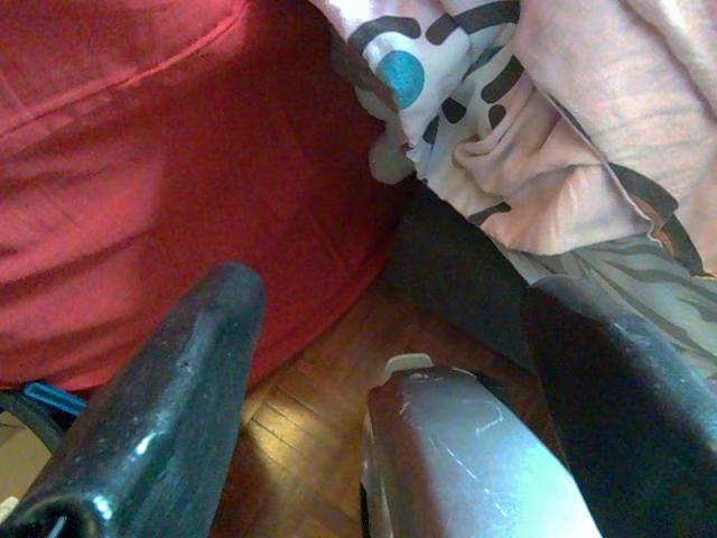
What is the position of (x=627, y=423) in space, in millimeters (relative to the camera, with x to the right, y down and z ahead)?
(40, 23, 67)

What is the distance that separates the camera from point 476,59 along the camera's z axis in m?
0.229

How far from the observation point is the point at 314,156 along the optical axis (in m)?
0.431

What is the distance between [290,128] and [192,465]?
13.99 inches

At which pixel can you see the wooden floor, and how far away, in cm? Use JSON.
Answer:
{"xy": [304, 438], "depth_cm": 56.0}

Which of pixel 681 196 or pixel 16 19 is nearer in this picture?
pixel 16 19

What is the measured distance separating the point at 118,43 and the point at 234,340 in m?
0.158

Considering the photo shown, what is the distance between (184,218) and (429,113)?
0.188 m

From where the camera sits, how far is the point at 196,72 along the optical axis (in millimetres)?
224

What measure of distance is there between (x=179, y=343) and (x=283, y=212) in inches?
14.58

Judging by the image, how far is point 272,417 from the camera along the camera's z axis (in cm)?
56.7

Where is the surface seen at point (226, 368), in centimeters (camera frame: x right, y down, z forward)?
(-2.2, 1.6, 7.3)

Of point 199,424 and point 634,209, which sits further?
point 634,209

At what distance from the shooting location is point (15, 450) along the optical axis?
38.9cm

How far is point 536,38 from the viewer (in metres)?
0.195

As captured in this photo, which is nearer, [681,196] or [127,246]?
[681,196]

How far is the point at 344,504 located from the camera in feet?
1.758

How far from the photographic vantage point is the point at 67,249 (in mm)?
245
